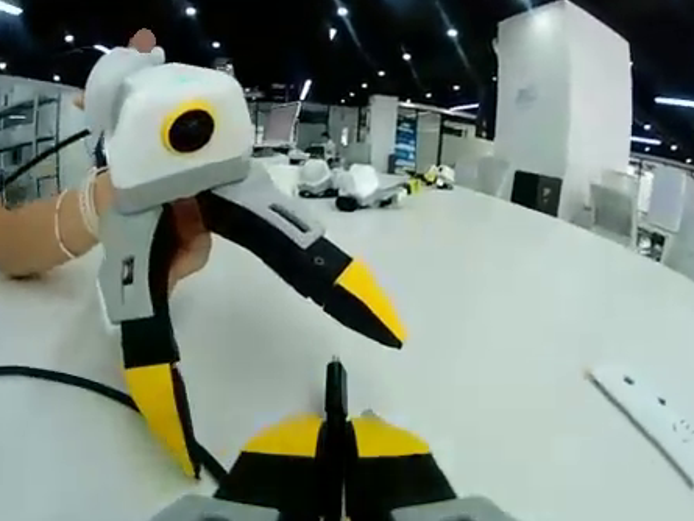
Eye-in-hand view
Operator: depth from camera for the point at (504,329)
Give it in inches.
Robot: 9.4 in
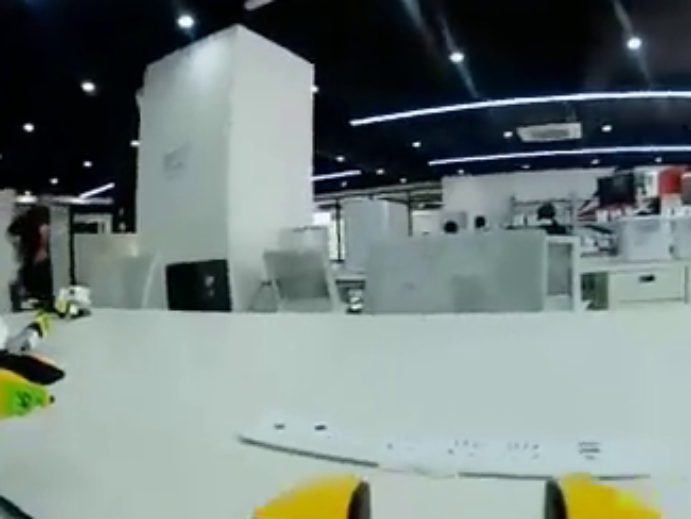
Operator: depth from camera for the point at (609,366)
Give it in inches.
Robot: 16.1 in
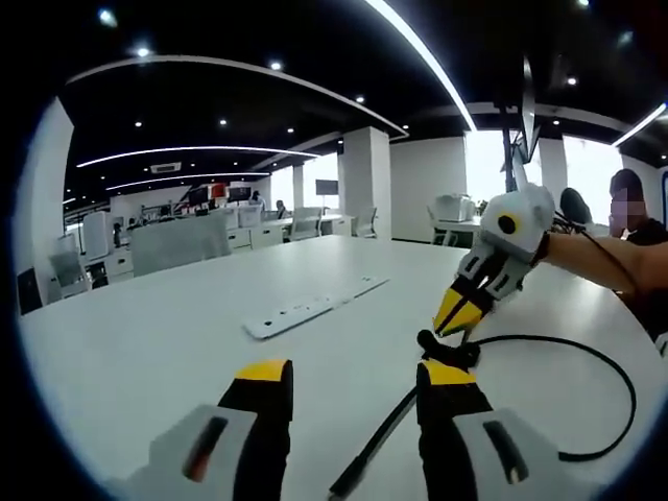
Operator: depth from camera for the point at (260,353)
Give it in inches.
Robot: 8.5 in
